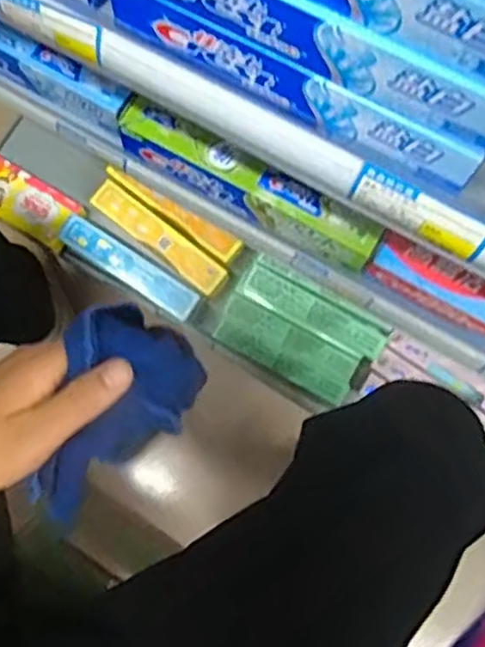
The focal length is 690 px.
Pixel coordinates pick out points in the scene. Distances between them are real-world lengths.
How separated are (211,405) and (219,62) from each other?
0.626 m

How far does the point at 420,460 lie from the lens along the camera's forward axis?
1.682 ft

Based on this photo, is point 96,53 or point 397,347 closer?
point 96,53

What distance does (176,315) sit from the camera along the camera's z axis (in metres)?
0.710

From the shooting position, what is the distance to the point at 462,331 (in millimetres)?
518

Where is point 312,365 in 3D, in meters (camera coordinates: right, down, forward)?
(0.070, 0.041, 0.714)

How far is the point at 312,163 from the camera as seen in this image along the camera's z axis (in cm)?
36.3

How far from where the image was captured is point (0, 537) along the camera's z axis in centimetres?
55.7

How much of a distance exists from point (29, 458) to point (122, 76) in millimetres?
215

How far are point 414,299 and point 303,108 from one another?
22.4cm

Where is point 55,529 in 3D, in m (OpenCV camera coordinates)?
(-0.178, 0.194, 0.675)

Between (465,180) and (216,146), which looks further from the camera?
(216,146)

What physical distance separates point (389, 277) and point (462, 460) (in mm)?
136

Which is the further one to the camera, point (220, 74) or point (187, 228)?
point (187, 228)

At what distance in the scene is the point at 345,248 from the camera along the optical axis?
509 millimetres

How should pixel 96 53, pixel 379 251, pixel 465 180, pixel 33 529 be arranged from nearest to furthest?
pixel 465 180
pixel 96 53
pixel 379 251
pixel 33 529

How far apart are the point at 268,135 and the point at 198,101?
0.045 metres

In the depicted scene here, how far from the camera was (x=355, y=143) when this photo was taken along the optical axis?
0.338 m

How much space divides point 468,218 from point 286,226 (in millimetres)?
196

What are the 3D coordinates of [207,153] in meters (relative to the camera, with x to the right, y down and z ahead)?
(-0.026, -0.129, 0.510)

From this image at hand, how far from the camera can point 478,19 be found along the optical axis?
0.777ft

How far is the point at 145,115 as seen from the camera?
51.3cm

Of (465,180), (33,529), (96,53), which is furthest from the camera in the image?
(33,529)
